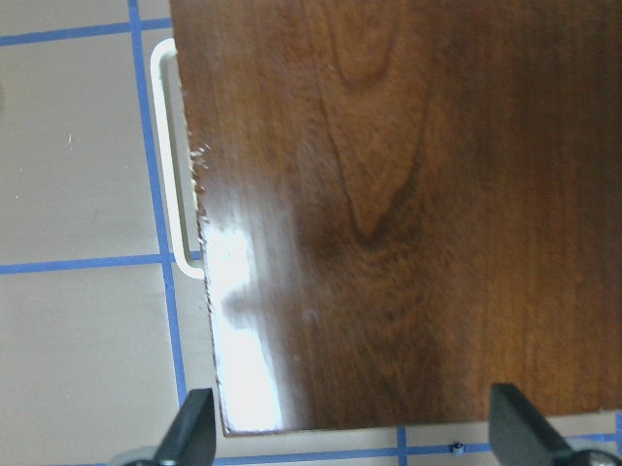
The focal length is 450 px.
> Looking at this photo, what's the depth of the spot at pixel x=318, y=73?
About 25.8 cm
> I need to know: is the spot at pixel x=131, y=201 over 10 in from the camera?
Yes
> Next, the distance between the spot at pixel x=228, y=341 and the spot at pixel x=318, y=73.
About 17.0 cm
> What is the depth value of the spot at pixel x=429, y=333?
About 27.9 cm
